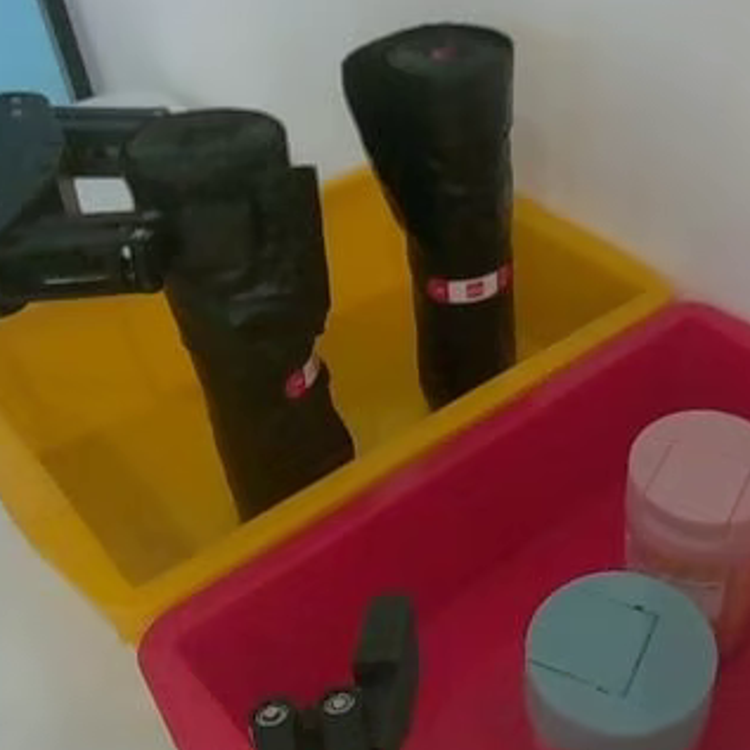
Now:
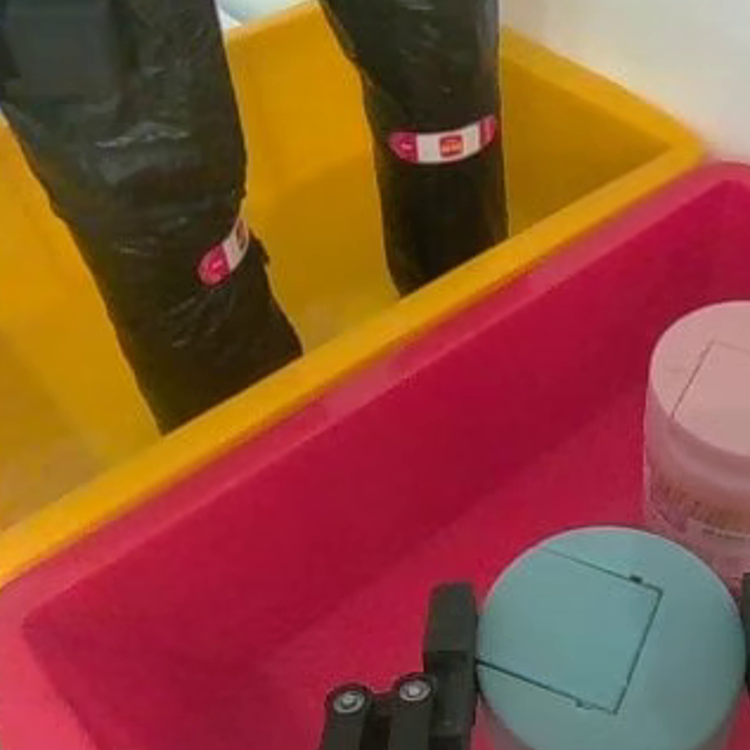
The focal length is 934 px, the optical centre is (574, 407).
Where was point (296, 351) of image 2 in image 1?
[350, 449]
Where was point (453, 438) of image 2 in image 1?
[477, 516]
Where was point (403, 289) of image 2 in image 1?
[435, 401]
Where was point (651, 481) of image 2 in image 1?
[631, 545]
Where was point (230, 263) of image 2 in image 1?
[306, 382]
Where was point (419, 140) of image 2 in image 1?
[450, 286]
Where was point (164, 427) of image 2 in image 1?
[248, 507]
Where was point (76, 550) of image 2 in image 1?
[210, 593]
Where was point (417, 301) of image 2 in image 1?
[450, 412]
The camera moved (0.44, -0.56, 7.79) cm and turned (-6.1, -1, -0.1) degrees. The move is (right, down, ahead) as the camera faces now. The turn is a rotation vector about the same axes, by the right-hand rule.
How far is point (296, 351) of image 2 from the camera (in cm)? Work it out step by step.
Match in image 1: (350, 449)
Lens distortion: small
Corrected for the turn = (350, 449) rotated by (6.1, 1, 0.1) degrees = (367, 349)
Shift in x = 367 - 296 = 71 px
Pixels from centre = 367 - 574 = -207 px
Depth = (focal length * move right - pixels from centre * move ahead) / shift = (934 * 0.44 - (-207) * 7.79) / 71 = (410.96 - (-1612.53)) / 71 = 2023.49 / 71 = 28.5 cm
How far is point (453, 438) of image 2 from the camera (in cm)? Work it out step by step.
Match in image 1: (477, 516)
Lens distortion: small
Corrected for the turn = (477, 516) rotated by (6.1, 1, 0.1) degrees = (494, 416)
Shift in x = 494 - 453 = 41 px
Pixels from centre = 494 - 574 = -80 px
Depth = (focal length * move right - pixels from centre * move ahead) / shift = (934 * 0.44 - (-80) * 7.79) / 41 = (410.96 - (-623.2)) / 41 = 1034.16 / 41 = 25.2 cm
